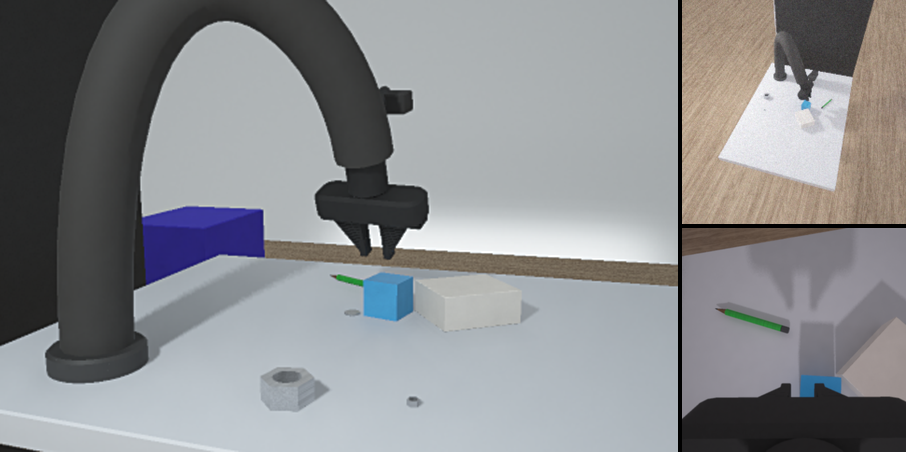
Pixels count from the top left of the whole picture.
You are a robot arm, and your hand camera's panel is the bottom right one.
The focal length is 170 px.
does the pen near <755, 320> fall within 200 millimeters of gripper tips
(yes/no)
yes

